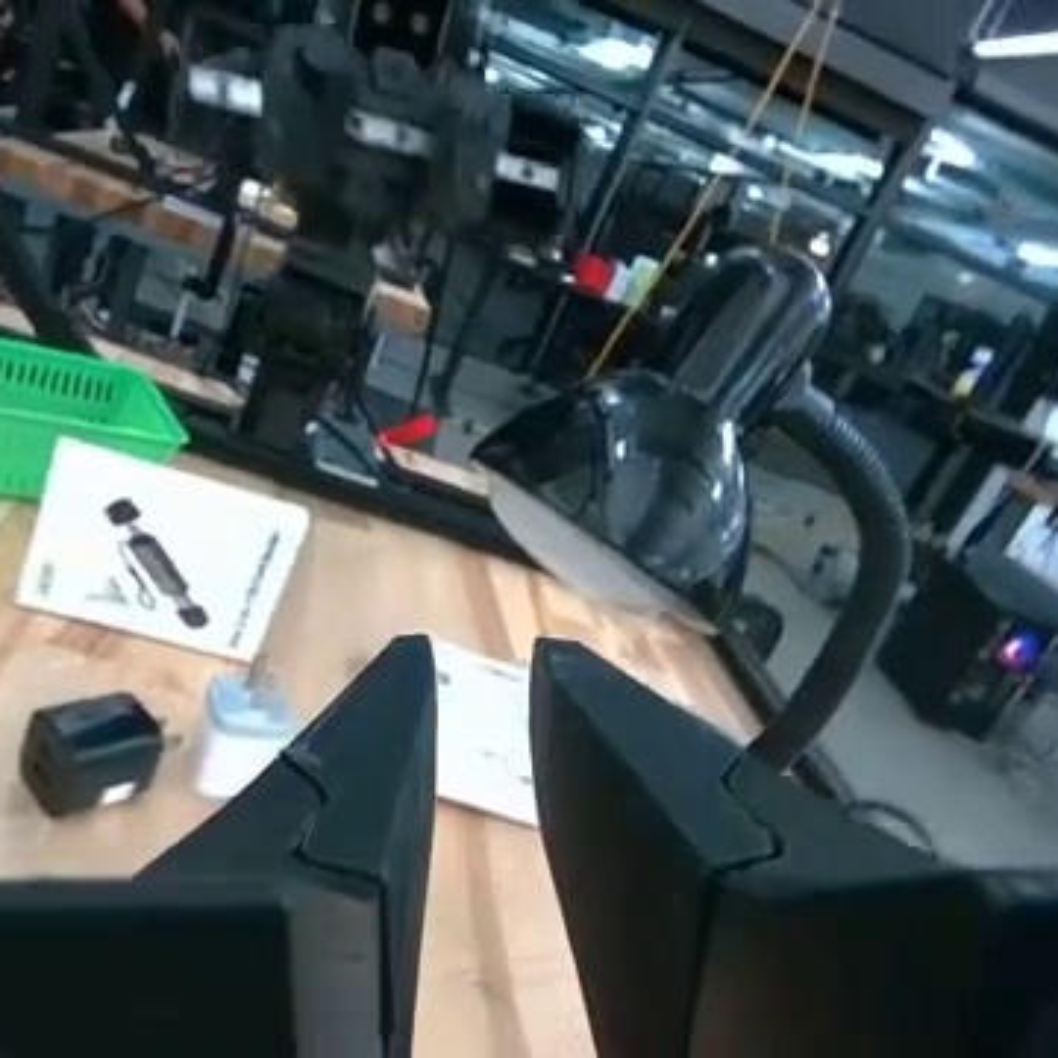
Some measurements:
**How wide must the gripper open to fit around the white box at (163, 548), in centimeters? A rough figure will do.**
About 11 centimeters across.

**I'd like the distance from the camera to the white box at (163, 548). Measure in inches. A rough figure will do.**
That's 17 inches.

